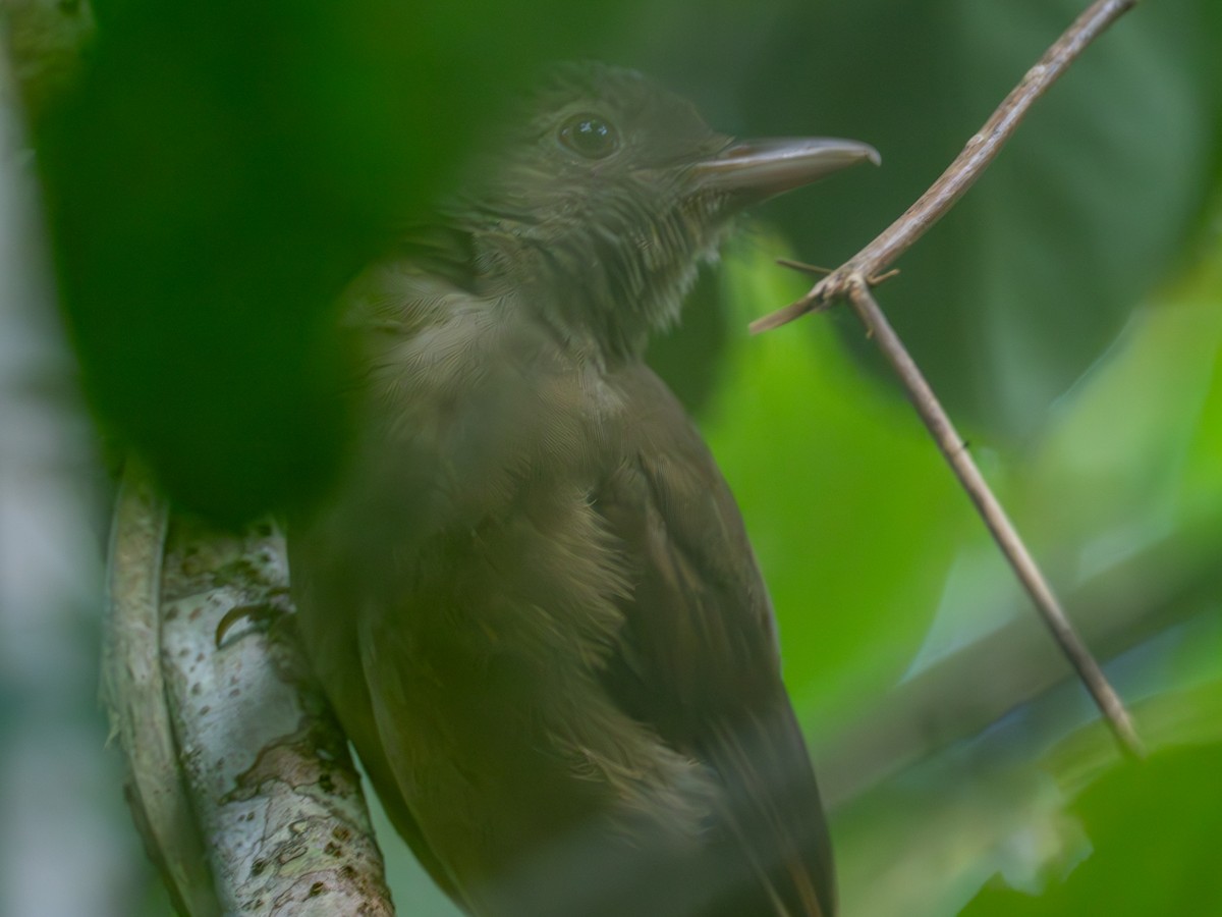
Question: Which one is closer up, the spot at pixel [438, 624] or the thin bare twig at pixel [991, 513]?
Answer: the thin bare twig at pixel [991, 513]

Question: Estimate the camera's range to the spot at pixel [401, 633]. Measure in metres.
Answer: 0.347 m

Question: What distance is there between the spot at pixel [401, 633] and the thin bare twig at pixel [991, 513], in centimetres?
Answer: 13.1 cm

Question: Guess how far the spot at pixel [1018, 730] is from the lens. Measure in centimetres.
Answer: 20.4 cm

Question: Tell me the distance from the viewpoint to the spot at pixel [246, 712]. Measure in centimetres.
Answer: 35.1 cm

